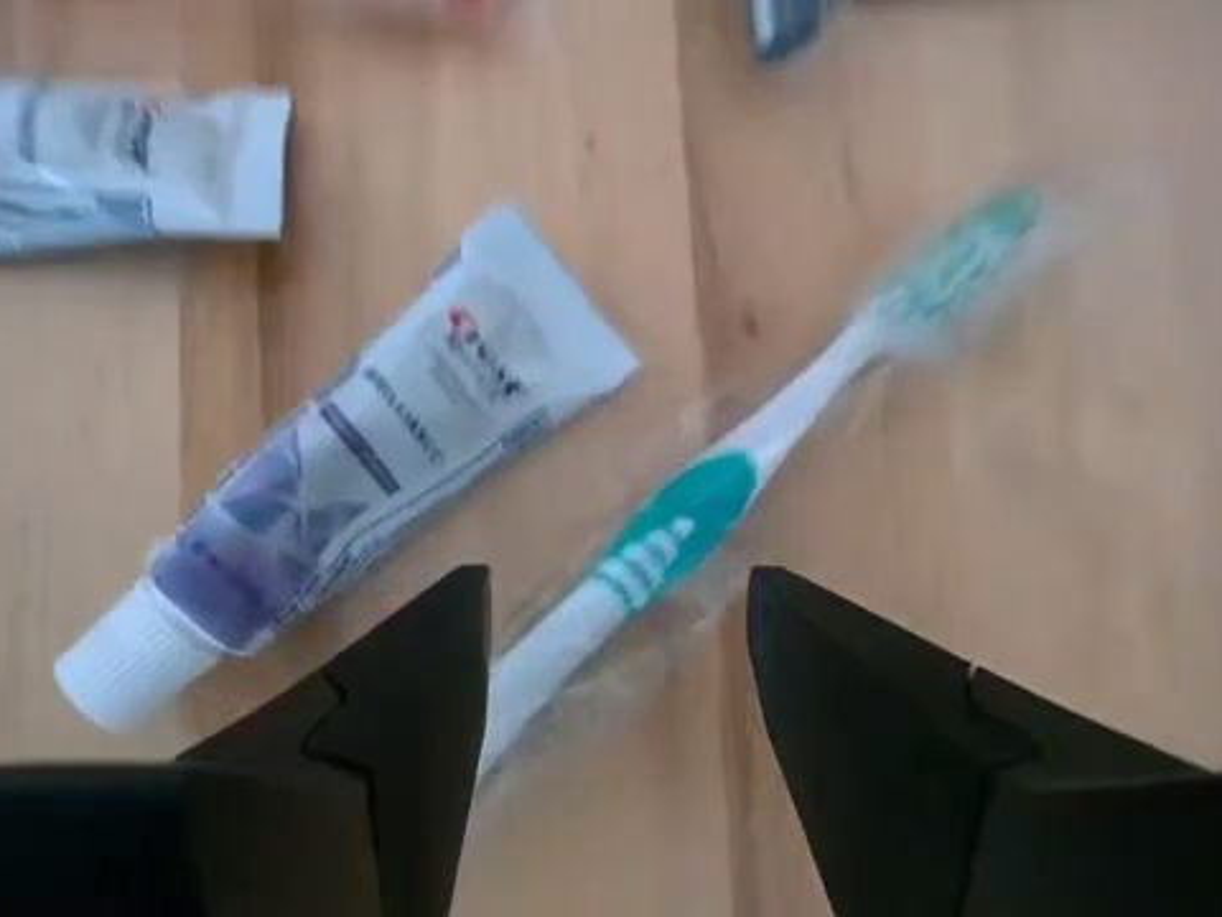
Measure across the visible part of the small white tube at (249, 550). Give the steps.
Real span ≈ 10.1 cm
Edge pixels: (72, 699), (575, 280)
Apparent span = sqrt((575 - 72)^2 + (699 - 280)^2) = 655 px
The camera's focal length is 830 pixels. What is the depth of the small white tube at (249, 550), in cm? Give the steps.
Distance = focal length * real span / apparent span = 830 * 10.1 / 655 = 12.8 cm
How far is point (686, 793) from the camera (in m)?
0.14
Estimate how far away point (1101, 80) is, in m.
0.16
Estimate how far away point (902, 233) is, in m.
0.15
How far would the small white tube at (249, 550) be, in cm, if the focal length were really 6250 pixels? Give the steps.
Distance = focal length * real span / apparent span = 6250 * 10.1 / 655 = 96.4 cm
